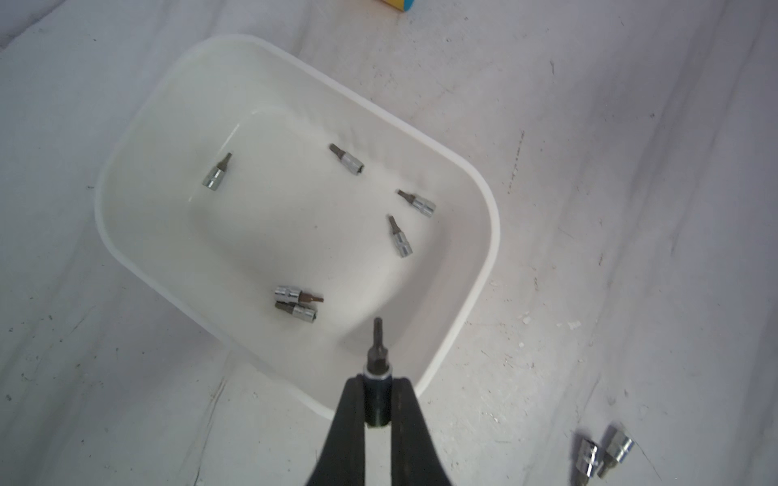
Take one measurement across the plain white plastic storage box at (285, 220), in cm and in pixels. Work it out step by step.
Physical span ≈ 24.7 cm
Edge pixels: (130, 125), (460, 328)
Apparent span = √((460 - 130)² + (328 - 125)²) = 387 px
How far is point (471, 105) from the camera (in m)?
0.242
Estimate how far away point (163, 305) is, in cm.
23.5
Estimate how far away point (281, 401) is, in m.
0.220
